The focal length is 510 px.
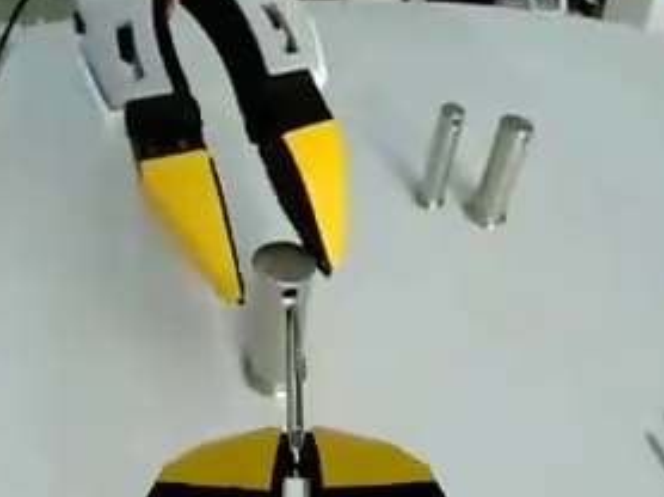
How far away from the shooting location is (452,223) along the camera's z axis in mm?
284

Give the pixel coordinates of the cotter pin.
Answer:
(294, 366)

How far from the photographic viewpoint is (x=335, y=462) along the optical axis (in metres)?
0.098

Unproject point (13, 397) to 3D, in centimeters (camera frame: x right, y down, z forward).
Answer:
(-12.5, 6.3, 16.8)

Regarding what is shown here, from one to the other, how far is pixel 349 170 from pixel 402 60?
0.207 meters

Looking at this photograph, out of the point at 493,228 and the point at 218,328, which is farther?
the point at 493,228

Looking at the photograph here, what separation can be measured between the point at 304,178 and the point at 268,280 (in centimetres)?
3.4

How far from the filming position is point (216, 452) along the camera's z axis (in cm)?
9.4

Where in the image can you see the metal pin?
(280, 321)

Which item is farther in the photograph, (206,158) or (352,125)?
(352,125)

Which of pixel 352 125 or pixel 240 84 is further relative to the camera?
pixel 352 125

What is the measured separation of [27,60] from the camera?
15.46 inches

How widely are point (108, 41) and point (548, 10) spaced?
8.571 ft

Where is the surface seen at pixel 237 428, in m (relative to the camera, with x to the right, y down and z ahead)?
(-0.034, 0.068, 0.179)

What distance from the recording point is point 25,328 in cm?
19.4

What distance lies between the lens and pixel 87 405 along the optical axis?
17.5cm

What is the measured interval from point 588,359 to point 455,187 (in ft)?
0.453

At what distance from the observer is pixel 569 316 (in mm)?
241

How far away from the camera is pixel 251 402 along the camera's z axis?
189mm
